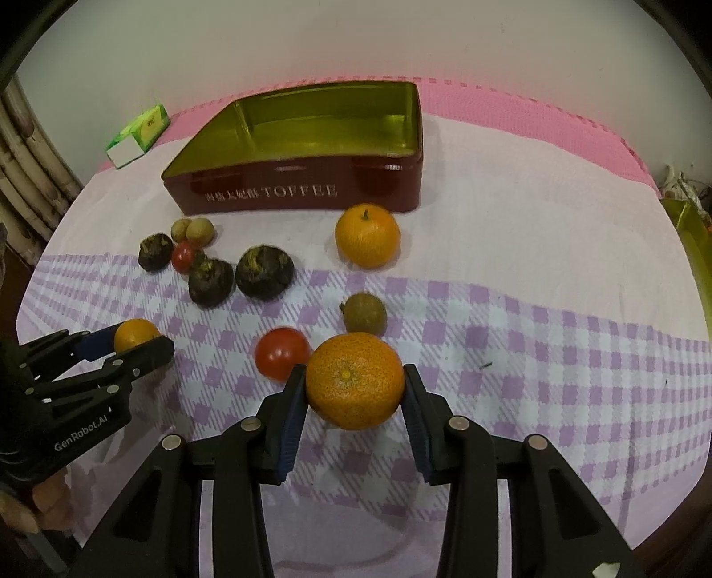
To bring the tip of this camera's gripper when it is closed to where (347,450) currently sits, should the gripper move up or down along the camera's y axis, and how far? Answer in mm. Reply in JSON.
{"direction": "down", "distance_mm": 39}

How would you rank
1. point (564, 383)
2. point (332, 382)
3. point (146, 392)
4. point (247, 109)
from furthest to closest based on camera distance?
point (247, 109)
point (146, 392)
point (564, 383)
point (332, 382)

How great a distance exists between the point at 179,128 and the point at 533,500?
641 mm

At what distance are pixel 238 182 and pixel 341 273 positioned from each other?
114mm

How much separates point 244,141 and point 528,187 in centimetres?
32.9

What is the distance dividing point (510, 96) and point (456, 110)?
0.148 metres

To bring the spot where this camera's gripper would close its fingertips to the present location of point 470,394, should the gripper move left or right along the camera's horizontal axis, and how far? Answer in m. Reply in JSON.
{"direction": "right", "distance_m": 0.062}

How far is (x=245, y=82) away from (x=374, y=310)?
545 mm

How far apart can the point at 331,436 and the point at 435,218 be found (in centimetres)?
16.2

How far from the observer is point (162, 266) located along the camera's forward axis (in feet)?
0.654

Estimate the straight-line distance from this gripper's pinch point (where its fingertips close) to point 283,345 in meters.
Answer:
0.039

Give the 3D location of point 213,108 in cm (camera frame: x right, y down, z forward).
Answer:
(-27.6, -38.5, 38.6)

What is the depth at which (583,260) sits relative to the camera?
0.530 feet

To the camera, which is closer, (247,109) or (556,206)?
(556,206)

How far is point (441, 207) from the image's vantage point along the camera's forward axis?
7.66 inches

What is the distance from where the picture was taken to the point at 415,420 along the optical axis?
0.086m

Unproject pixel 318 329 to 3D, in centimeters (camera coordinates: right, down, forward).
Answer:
(-2.1, 1.5, 16.0)

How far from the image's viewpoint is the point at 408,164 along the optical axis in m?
0.158

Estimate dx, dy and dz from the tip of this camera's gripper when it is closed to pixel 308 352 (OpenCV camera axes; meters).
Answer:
(-0.024, -0.011, 0.008)

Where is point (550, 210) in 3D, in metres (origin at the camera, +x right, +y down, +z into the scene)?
(0.173, -0.081, 0.186)

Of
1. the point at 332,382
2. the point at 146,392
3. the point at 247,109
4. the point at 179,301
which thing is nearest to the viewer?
the point at 332,382

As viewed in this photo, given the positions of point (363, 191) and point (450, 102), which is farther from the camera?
point (450, 102)

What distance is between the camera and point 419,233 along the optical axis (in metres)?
0.185

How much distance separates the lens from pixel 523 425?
120mm

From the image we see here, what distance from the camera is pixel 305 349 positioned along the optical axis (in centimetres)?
13.6

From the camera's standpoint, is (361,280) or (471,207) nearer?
(361,280)

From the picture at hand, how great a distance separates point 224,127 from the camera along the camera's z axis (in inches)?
10.66
